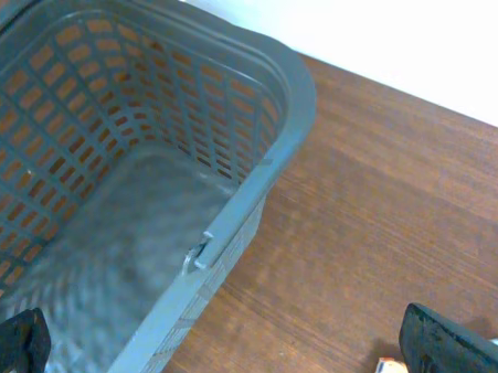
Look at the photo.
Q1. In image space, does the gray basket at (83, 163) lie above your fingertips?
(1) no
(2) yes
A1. 2

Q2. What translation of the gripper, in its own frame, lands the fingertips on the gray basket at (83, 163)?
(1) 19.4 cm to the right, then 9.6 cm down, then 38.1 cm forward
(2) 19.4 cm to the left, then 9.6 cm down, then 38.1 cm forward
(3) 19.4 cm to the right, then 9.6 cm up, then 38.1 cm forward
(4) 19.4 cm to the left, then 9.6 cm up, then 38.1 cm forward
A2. 2

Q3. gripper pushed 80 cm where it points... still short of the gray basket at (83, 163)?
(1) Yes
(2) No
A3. 2

